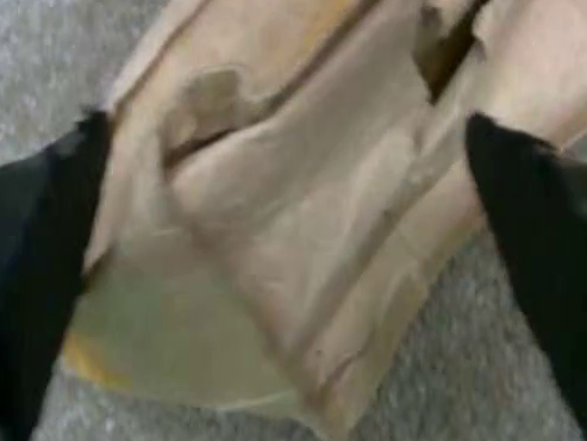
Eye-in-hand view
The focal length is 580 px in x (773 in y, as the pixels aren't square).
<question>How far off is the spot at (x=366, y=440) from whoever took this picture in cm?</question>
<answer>I'd estimate 14.4 cm.</answer>
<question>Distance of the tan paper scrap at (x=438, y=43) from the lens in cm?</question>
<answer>That's 11.6 cm.</answer>
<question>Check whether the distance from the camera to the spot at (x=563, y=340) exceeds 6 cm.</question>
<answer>yep</answer>
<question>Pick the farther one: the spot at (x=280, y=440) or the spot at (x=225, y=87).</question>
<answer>I think the spot at (x=280, y=440).</answer>
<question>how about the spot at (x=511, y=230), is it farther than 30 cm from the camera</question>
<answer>nope</answer>
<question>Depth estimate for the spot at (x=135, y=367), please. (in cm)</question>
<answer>Maybe 11.9 cm.</answer>
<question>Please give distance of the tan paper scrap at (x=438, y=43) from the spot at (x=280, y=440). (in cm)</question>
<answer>They're about 8.0 cm apart.</answer>
